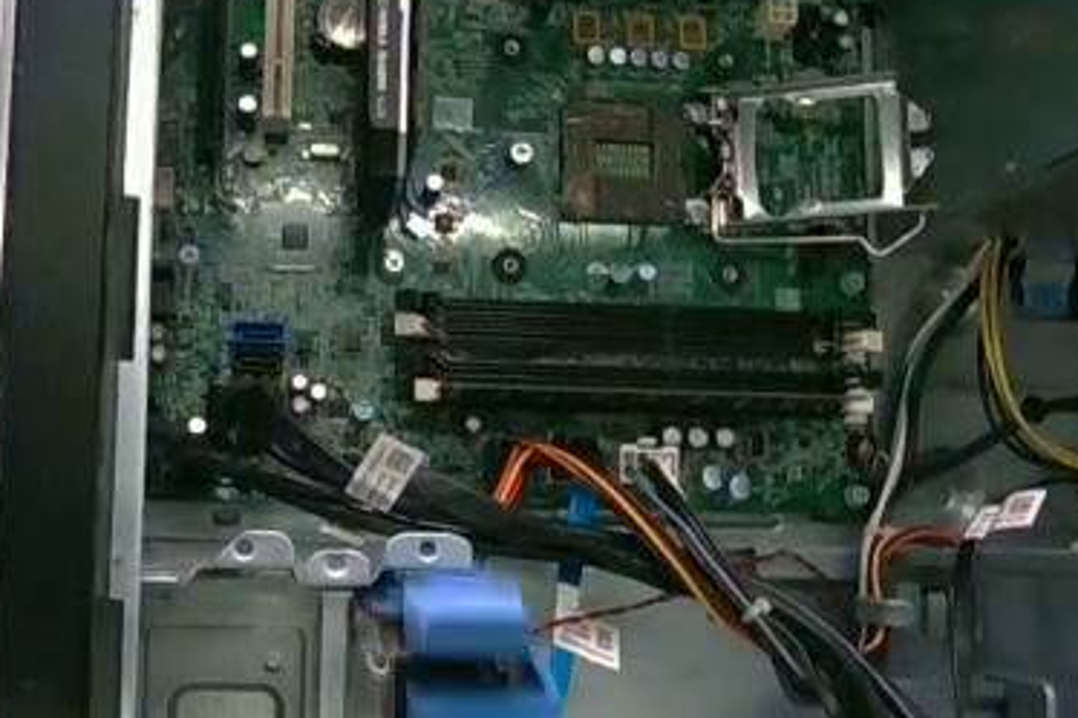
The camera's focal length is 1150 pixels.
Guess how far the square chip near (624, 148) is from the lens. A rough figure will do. 0.39 m
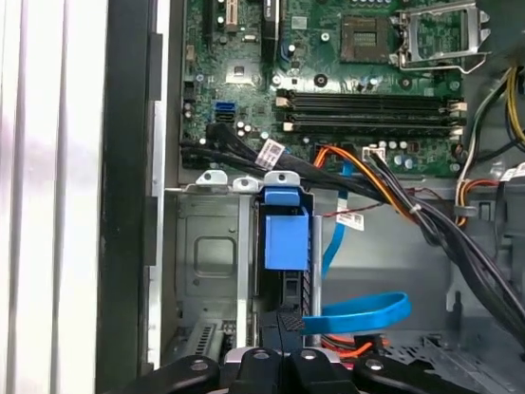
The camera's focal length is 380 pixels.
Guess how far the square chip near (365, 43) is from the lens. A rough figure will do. 0.33 m
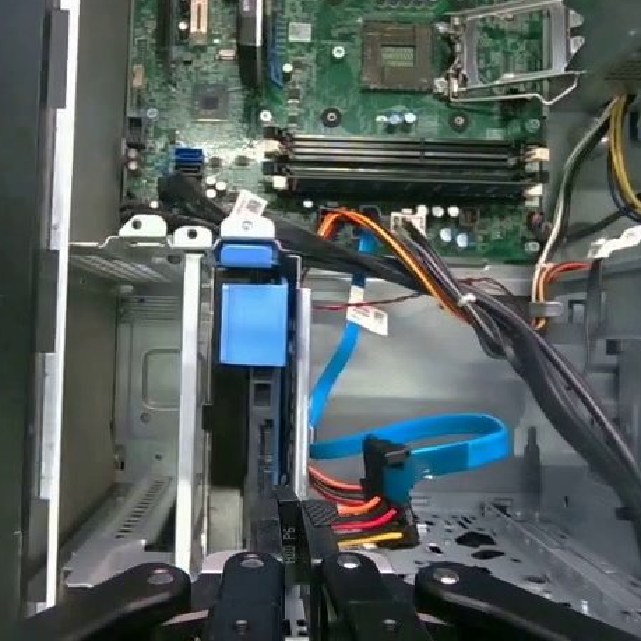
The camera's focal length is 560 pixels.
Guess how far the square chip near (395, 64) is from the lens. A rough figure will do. 0.33 m
